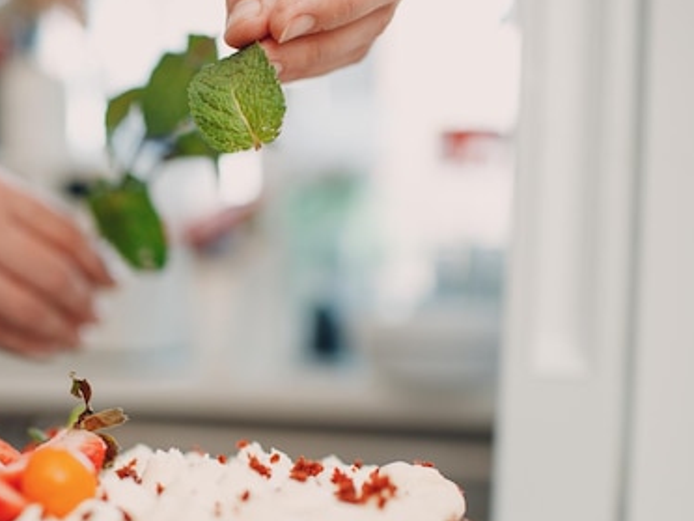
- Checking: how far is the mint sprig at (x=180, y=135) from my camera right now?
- around 65.9 centimetres
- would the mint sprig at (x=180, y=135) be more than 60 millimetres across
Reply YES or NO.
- NO
